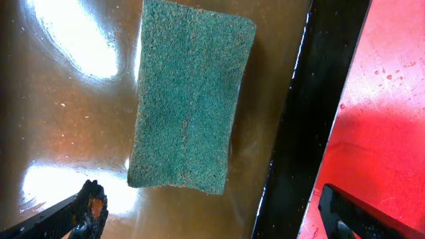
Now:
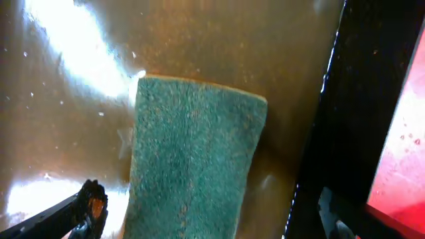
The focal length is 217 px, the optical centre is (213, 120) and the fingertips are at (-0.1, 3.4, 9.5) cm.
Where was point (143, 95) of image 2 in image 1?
[149, 13]
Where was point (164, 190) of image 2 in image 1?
[168, 104]
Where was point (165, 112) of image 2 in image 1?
[167, 31]
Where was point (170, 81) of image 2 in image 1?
[171, 3]
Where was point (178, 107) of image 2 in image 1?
[179, 28]
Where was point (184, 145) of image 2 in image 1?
[185, 65]
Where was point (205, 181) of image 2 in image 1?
[203, 97]
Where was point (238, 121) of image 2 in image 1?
[230, 39]
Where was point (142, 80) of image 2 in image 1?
[148, 0]
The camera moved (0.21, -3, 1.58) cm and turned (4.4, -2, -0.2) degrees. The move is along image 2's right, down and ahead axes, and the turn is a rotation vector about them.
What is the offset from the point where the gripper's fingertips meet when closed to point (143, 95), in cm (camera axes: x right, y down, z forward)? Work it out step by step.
Same point in image 1: (149, 13)
Lens distortion: small
Corrected for the turn = (149, 13) rotated by (-4.4, 2, 0.2) degrees = (159, 34)
Parallax in y = 34 - 95 = -61 px
Pixels from centre = 34 - 120 = -86 px
Depth = (focal length * move down - pixels from centre * move ahead) / parallax = (217 * (-3) - (-86) * 1.58) / (-61) = (-651 - (-135.88)) / (-61) = -515.12 / (-61) = 8.4 cm
Right of the camera = (x - centre x) * depth / focal length = (143 - 213) * 8.4 / 217 = -2.7 cm
Down from the camera = (y - centre y) * depth / focal length = (95 - 120) * 8.4 / 217 = -1.0 cm
From the fingertips = (right, down, depth) - fingertips = (-2.7, -1.0, 8.4) - (-0.1, 3.4, 9.5) = (-2.6, -4.4, -1.1) cm
Between the fingers? no
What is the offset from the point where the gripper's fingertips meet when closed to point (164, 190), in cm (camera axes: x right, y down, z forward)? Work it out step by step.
Same point in image 1: (168, 104)
Lens distortion: small
Corrected for the turn = (168, 104) rotated by (-4.4, 2, 0.2) degrees = (176, 121)
Parallax in y = 121 - 190 = -69 px
Pixels from centre = 121 - 120 = 1 px
Depth = (focal length * move down - pixels from centre * move ahead) / parallax = (217 * (-3) - 1 * 1.58) / (-69) = (-651 - 1.58) / (-69) = -652.58 / (-69) = 9.5 cm
Right of the camera = (x - centre x) * depth / focal length = (164 - 213) * 9.5 / 217 = -2.1 cm
Down from the camera = (y - centre y) * depth / focal length = (190 - 120) * 9.5 / 217 = 3.1 cm
From the fingertips = (right, down, depth) - fingertips = (-2.1, 3.1, 9.5) - (-0.1, 3.4, 9.5) = (-2.0, -0.3, 0.0) cm
Between the fingers? maybe
